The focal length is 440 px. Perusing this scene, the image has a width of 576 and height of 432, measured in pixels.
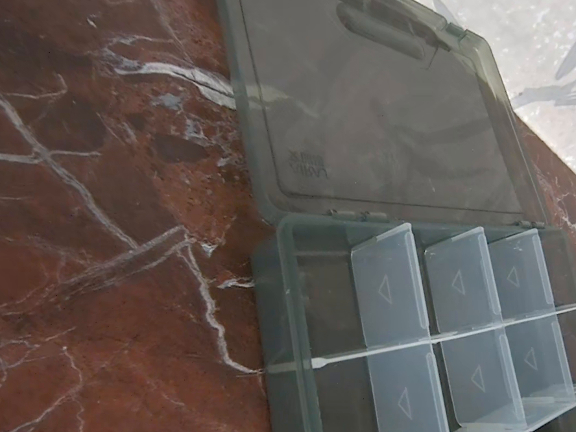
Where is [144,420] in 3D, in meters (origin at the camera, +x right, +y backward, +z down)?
(-0.061, -0.200, 0.085)

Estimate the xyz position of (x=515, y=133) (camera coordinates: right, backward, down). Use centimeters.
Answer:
(23.7, -42.7, -8.0)

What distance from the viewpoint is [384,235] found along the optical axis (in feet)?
0.828

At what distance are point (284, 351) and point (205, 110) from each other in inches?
5.33

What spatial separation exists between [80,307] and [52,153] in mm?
65

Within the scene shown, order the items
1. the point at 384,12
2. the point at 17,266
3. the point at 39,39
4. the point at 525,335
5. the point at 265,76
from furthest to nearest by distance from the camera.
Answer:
the point at 384,12 → the point at 525,335 → the point at 265,76 → the point at 39,39 → the point at 17,266

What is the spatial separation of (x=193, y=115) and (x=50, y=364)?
0.134m

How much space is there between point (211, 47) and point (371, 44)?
0.461 ft

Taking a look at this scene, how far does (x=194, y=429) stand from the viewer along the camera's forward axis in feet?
0.684

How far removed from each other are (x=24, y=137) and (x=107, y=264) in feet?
0.195

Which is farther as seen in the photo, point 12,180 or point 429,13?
point 429,13

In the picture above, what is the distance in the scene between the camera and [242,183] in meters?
0.262

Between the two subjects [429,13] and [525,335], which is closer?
[525,335]

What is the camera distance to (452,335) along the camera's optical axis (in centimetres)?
23.3

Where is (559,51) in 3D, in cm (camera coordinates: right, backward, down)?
(29.3, -44.2, -16.6)

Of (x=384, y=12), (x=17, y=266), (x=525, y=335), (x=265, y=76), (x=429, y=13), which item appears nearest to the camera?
(x=17, y=266)

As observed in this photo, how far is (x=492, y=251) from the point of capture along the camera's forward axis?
1.140ft

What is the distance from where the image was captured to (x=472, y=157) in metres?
0.383

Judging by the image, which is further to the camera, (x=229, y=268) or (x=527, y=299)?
(x=527, y=299)

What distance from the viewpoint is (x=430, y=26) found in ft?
1.331

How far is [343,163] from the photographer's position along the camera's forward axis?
30.7cm

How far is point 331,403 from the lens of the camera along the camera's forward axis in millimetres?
243

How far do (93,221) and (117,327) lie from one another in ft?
0.151
